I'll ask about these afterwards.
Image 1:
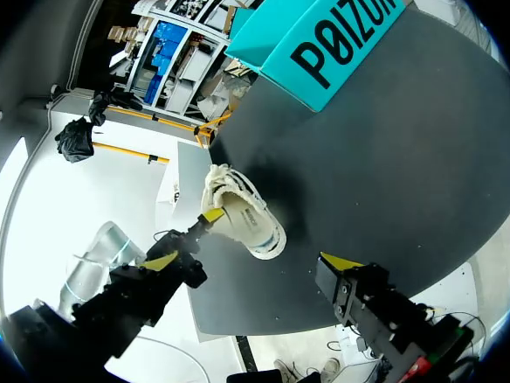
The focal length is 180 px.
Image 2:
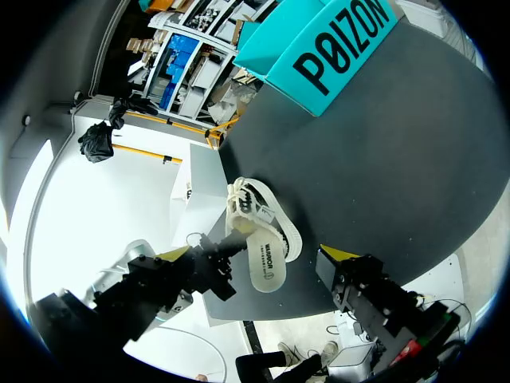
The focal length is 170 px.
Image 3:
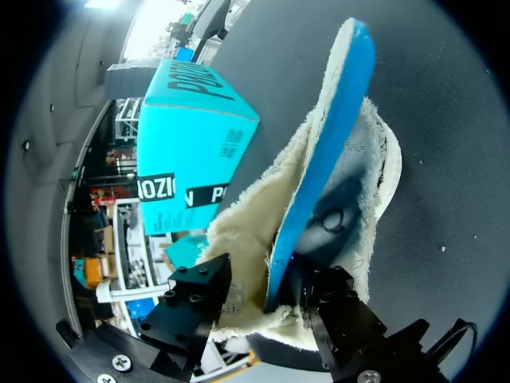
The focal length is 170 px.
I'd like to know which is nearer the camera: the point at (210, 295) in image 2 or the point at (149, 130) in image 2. point at (210, 295) in image 2
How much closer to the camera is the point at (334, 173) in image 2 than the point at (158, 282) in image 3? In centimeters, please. 120.6
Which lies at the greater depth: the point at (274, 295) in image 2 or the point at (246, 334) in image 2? point at (246, 334) in image 2
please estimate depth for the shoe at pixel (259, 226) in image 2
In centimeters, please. 31.6
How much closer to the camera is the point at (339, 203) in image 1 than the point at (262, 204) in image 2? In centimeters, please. 7.9
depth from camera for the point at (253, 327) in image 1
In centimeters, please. 35.7
